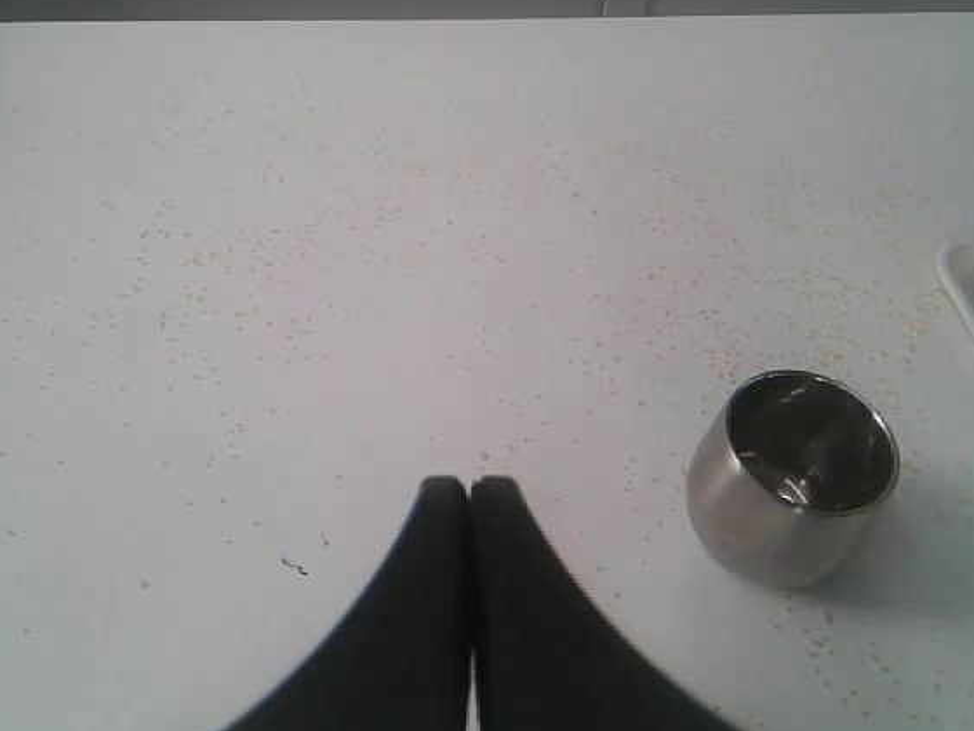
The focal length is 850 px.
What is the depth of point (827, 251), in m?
0.510
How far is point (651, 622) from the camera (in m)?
0.362
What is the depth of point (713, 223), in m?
0.525
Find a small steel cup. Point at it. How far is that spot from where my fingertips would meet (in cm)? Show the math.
Where the fingertips would meet: pixel (466, 539), depth ≈ 12.0 cm
Small steel cup: pixel (795, 463), depth ≈ 38.9 cm
Ahead = object depth − fingertip depth = 38.9 − 12.0 = 26.9 cm
Right of the fingertips ≈ 15.2 cm
Down from the fingertips ≈ 3.7 cm
Distance = √(ahead² + right² + down²) = √(26.9² + 15.2² + 3.7²) = 31.1 cm
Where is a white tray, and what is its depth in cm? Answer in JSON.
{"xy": [973, 270], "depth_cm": 49.5}
